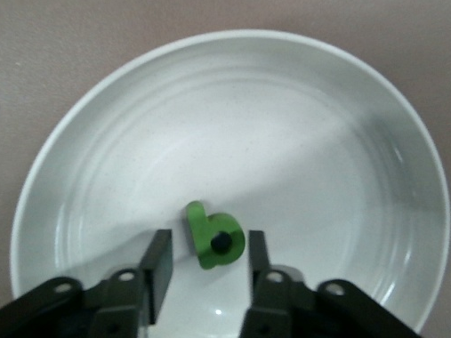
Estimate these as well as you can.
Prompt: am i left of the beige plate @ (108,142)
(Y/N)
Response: N

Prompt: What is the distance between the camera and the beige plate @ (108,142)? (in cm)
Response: 15.3 cm

